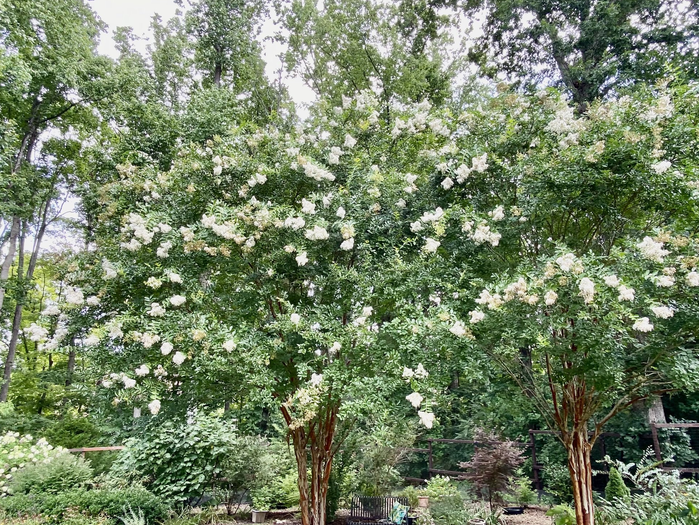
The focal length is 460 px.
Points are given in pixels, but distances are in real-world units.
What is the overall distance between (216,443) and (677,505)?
692 cm

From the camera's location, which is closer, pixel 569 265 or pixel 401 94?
pixel 569 265

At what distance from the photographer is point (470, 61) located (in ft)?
43.2

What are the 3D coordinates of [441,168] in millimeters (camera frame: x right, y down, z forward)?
(1078, -1092, 5387)

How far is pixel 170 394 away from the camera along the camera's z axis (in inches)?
209

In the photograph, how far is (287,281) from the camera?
18.1ft

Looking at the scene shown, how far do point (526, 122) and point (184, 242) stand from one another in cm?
418

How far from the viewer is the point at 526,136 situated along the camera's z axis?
5400 mm

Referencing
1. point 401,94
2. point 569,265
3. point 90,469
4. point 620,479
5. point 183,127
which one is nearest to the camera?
point 569,265

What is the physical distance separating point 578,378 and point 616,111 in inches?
114

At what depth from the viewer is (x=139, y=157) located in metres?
9.57

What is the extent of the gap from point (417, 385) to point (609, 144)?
10.1 ft

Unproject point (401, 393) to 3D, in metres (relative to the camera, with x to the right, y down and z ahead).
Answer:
(0.55, 1.37, 4.76)

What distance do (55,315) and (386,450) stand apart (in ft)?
18.9

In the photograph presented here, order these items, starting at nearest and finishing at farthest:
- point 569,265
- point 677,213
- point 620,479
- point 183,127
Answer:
point 569,265 < point 677,213 < point 620,479 < point 183,127

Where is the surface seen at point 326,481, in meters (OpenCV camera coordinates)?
(-0.29, 2.82, 5.89)

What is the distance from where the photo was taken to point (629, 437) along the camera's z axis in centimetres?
766

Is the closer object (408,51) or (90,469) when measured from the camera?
(90,469)

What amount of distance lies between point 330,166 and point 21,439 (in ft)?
25.2

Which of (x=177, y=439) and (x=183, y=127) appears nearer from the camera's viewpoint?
(x=177, y=439)

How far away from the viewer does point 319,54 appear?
14.6 meters

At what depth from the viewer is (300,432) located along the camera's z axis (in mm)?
5788

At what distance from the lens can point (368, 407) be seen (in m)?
4.24
